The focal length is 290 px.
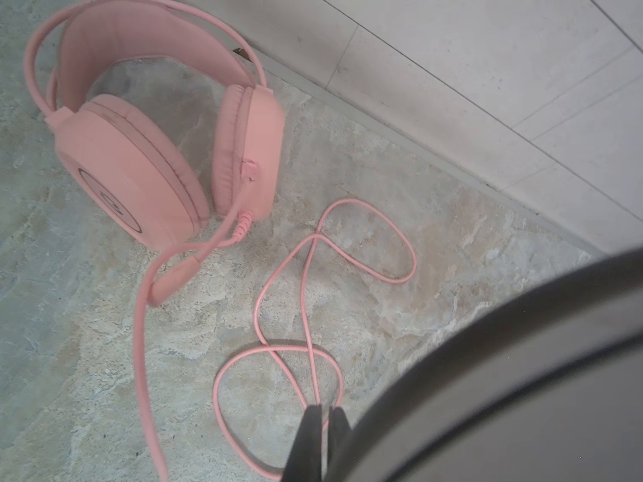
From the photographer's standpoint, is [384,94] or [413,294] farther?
[384,94]

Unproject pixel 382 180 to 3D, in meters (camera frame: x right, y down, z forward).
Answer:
(0.079, -0.072, 0.372)

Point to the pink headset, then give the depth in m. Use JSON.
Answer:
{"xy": [139, 161], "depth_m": 0.172}

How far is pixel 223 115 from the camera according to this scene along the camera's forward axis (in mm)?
208

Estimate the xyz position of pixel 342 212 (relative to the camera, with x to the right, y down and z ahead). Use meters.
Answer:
(0.023, -0.030, 0.336)

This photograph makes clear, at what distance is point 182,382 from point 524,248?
500 millimetres

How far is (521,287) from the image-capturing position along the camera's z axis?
427 millimetres

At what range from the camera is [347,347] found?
0.30 m

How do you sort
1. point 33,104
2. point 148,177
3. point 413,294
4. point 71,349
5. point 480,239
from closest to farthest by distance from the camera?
point 148,177 → point 71,349 → point 33,104 → point 413,294 → point 480,239

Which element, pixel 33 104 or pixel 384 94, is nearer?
pixel 33 104

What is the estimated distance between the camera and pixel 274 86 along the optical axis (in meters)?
0.34

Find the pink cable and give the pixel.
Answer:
(141, 359)

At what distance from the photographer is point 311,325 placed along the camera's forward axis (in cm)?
28.9

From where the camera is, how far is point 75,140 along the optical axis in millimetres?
169

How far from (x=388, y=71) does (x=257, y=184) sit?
0.25 m

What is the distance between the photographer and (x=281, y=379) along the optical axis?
0.27 meters

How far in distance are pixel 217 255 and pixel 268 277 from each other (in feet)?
0.17

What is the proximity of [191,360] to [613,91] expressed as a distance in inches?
19.76

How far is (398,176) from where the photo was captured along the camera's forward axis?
38.5 cm
